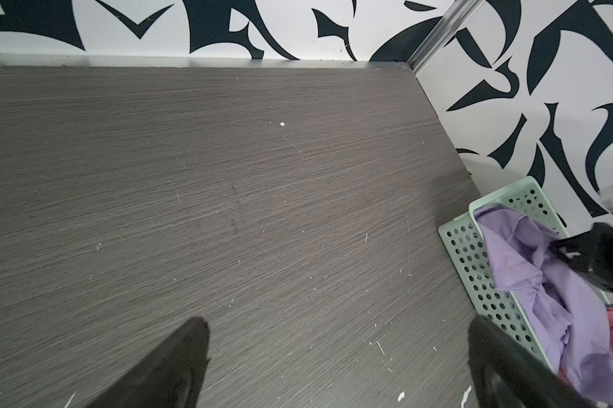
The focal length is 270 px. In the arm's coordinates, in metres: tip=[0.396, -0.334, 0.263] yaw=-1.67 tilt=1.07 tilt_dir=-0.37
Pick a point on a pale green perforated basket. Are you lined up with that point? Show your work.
Pale green perforated basket: at (496, 305)
Spot straight below the gripper: (229, 349)
Error right in the picture ≈ 0.376 m
Error up in the picture ≈ 0.056 m
Picture right, in the arm's axes = (cos(yaw), sin(yaw)) = (cos(-1.67), sin(-1.67)) = (-0.099, -0.995)
Picture up, in the arm's axes = (-sin(yaw), cos(yaw)) = (0.995, -0.099)
Move = error right × picture right + error up × picture up = 0.376 × (-0.099, -0.995) + 0.056 × (0.995, -0.099) = (0.018, -0.380) m
Goal = tip + move = (0.396, -0.334) + (0.018, -0.380) = (0.414, -0.714) m
Length of the move = √(0.018² + (-0.380)²) = 0.380 m
Lined up (within 0.02 m)? 0.380 ≥ 0.02, so no
